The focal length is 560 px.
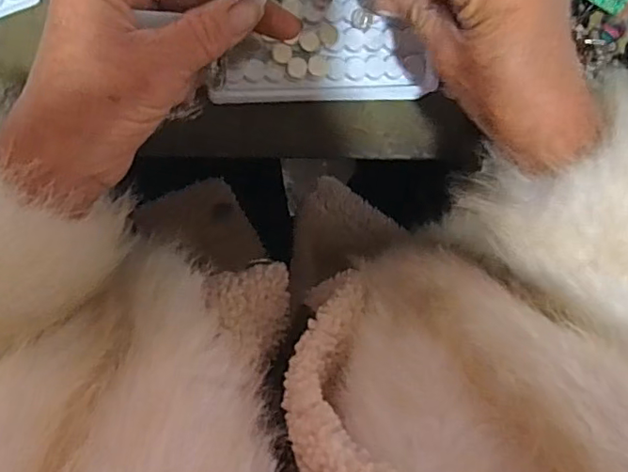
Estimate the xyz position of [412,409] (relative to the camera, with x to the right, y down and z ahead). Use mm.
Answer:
(37, 64, 217)

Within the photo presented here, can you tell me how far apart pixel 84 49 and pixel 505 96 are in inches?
6.94

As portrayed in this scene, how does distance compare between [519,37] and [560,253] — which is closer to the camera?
[519,37]

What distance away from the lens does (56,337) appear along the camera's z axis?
22.3cm

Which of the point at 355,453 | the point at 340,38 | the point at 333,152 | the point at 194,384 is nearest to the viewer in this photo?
the point at 355,453

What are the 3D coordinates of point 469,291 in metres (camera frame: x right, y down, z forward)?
(0.074, 0.025, 0.269)

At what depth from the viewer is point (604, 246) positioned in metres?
0.249

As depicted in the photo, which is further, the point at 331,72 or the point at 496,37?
the point at 331,72

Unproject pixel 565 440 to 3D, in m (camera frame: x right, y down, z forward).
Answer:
(0.083, 0.067, 0.193)

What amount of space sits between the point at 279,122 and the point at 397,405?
182mm

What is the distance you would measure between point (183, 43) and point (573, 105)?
0.563ft

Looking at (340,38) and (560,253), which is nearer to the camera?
(560,253)

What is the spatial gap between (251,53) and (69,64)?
0.374ft

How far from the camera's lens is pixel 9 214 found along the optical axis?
0.202 m

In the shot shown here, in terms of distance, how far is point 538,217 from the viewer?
10.10 inches

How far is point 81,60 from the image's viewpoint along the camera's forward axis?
0.204m

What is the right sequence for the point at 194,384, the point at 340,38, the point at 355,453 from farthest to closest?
the point at 340,38 > the point at 194,384 > the point at 355,453

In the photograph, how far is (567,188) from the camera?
0.244 meters

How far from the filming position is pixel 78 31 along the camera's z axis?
20.4 cm

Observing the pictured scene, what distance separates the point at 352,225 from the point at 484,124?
24.0 cm

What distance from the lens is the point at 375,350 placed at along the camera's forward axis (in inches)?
9.82

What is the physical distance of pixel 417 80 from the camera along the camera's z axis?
317mm

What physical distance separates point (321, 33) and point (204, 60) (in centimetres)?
9.5
